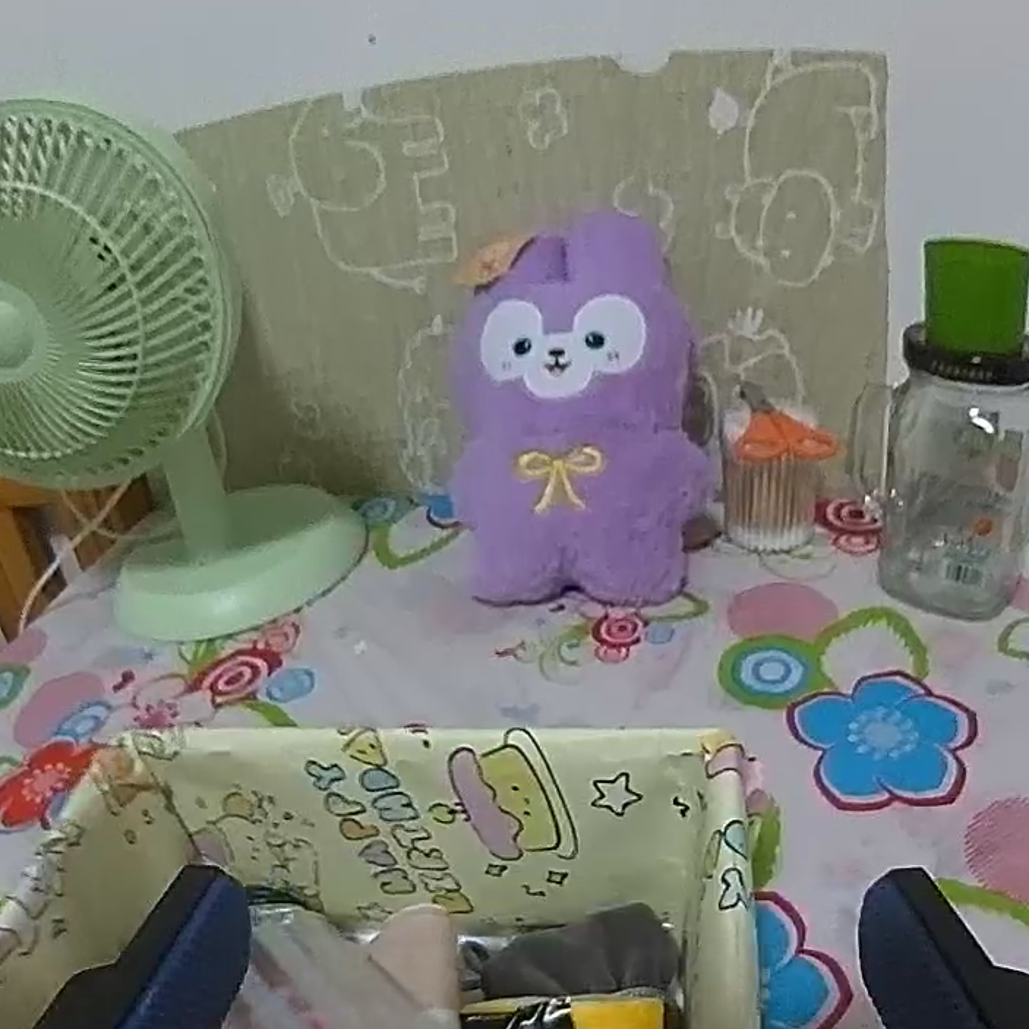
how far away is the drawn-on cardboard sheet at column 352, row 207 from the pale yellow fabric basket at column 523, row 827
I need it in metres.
Around 0.444 metres

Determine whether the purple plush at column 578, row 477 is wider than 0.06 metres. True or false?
True

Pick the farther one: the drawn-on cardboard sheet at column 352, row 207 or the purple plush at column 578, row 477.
The drawn-on cardboard sheet

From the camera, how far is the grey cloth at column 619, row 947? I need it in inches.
Around 9.8 inches

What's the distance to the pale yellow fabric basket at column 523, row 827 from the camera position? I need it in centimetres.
Around 26.0 centimetres

